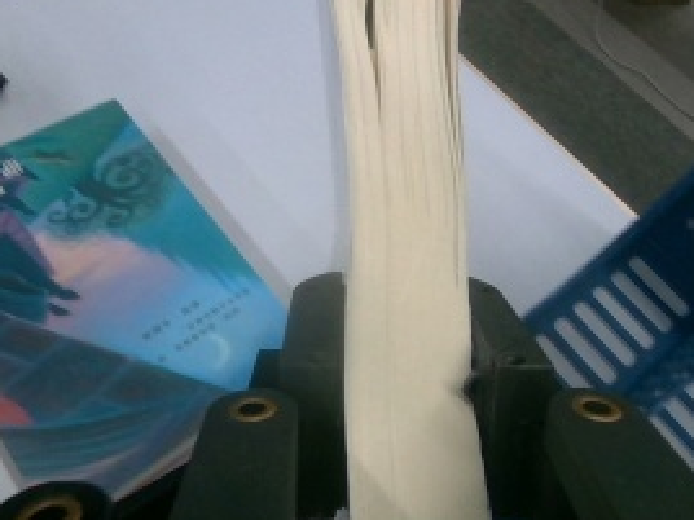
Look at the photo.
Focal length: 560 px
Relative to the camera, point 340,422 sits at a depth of 7.6 centimetres.
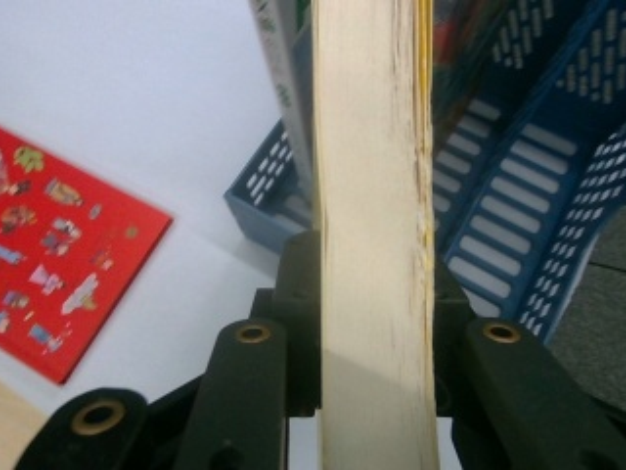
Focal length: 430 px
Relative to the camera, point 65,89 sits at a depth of 47.2 centimetres.
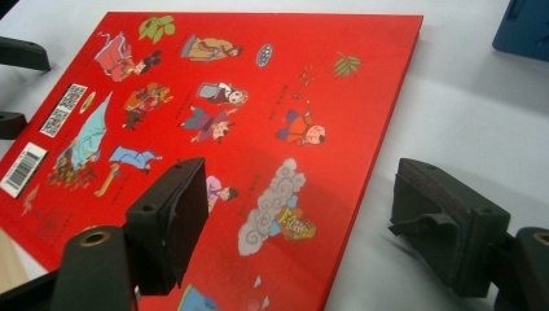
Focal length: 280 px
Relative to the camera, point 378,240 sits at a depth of 10.6 centimetres.
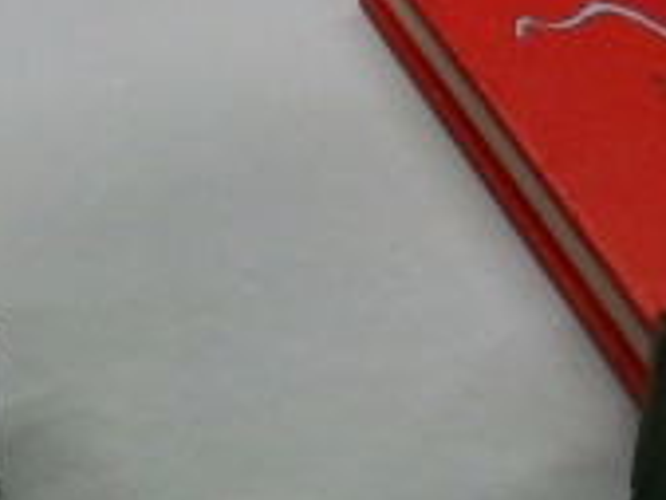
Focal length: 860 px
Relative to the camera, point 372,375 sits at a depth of 10.9 centimetres.
